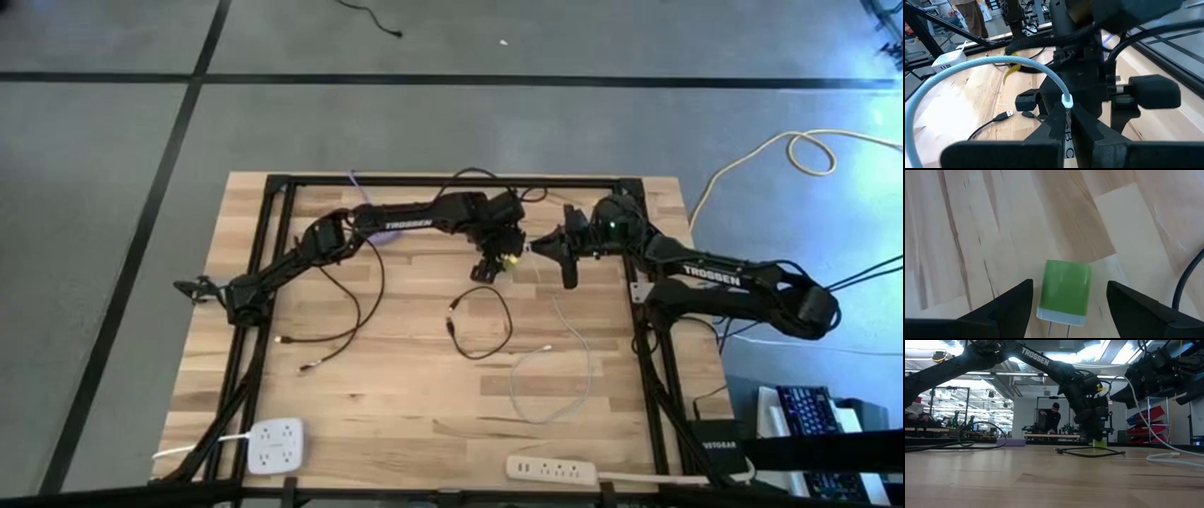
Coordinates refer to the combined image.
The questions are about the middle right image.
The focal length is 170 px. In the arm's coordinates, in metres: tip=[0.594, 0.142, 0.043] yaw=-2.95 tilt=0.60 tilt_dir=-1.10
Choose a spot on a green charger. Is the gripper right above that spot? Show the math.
Green charger: pixel (1064, 292)
Going straight down, the gripper lands at: (1070, 288)
Error right in the picture ≈ -0.004 m
Error up in the picture ≈ -0.002 m
Picture right, in the arm's axes = (cos(yaw), sin(yaw)) = (cos(-2.95), sin(-2.95)) = (-0.982, -0.190)
Picture up, in the arm's axes = (-sin(yaw), cos(yaw)) = (0.190, -0.982)
Move = error right * picture right + error up * picture up = -0.004 * (-0.982, -0.190) + (-0.002) * (0.190, -0.982) = (0.004, 0.003) m
Goal = tip + move = (0.594, 0.142) + (0.004, 0.003) = (0.598, 0.145) m
Length of the move = sqrt(0.004^2 + 0.003^2) = 0.005 m
Lined up (within 0.02 m)? 0.005 < 0.02, so yes
